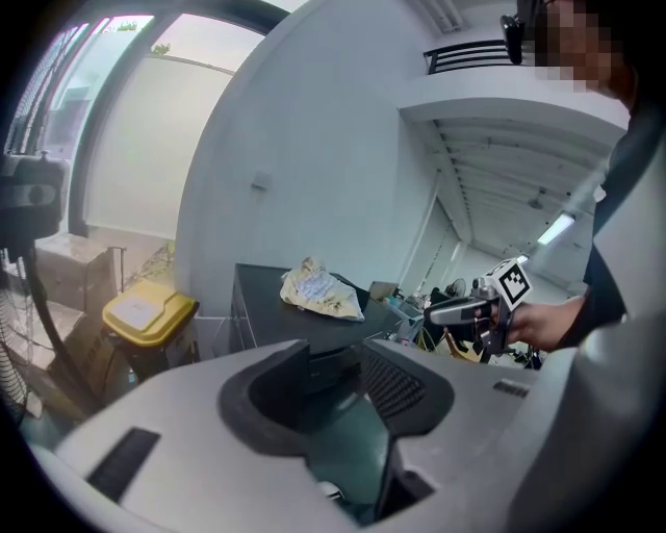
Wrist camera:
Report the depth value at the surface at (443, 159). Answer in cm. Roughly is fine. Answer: 167 centimetres
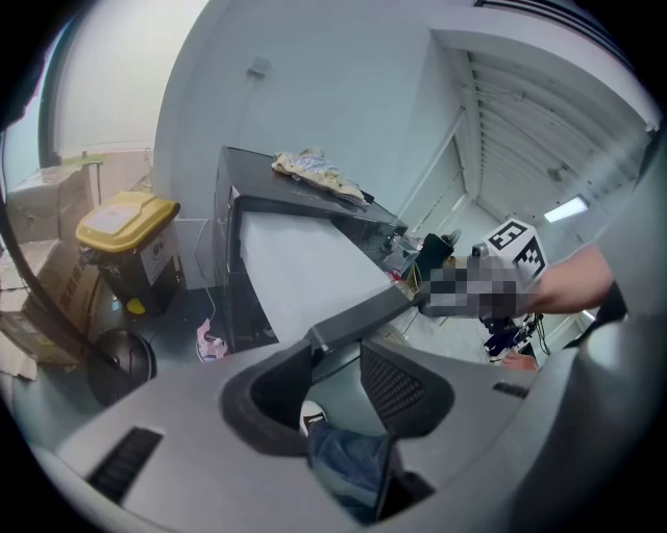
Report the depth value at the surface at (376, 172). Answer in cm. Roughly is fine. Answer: 126 centimetres
